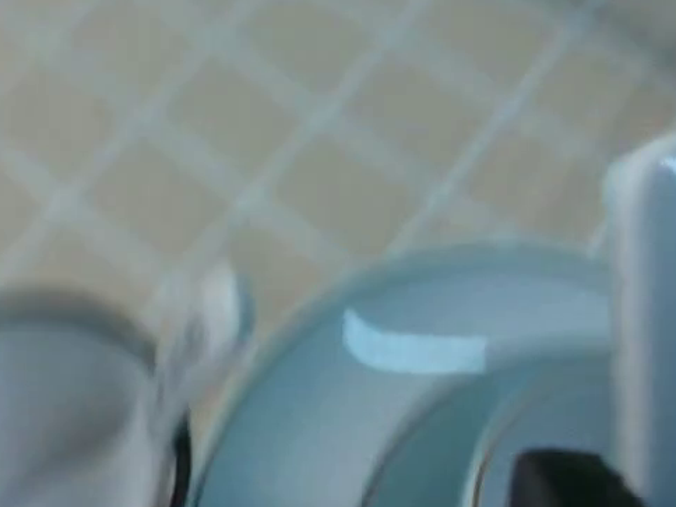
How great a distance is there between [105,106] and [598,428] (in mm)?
195

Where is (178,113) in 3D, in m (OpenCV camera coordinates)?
(-0.054, -0.047, 0.426)

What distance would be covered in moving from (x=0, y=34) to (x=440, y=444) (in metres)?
0.22

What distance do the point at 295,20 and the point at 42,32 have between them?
3.52 inches

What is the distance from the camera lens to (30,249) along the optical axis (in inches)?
15.71

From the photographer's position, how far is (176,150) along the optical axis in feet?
1.38

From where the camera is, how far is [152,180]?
1.354 ft

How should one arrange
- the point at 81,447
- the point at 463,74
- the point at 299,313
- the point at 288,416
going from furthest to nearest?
the point at 463,74 > the point at 299,313 > the point at 288,416 > the point at 81,447

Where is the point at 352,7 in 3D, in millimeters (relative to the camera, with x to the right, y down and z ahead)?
(5, -87, 448)

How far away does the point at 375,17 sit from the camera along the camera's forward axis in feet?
1.46

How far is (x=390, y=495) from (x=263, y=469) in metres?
0.05

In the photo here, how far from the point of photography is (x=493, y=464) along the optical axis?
331mm

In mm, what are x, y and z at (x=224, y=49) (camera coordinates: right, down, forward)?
(-39, -71, 438)

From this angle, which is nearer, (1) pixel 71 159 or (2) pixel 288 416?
(2) pixel 288 416

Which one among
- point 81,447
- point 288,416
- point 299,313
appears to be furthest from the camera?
point 299,313

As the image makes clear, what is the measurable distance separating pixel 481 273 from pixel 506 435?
66 millimetres

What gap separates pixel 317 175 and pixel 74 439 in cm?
13.4

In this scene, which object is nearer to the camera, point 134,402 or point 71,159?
point 134,402

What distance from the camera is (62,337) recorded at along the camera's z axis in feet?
1.00

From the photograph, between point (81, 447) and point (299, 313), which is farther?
point (299, 313)

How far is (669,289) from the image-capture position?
0.10 m

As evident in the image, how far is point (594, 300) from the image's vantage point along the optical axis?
15.01 inches

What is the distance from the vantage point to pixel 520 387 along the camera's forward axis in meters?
0.34
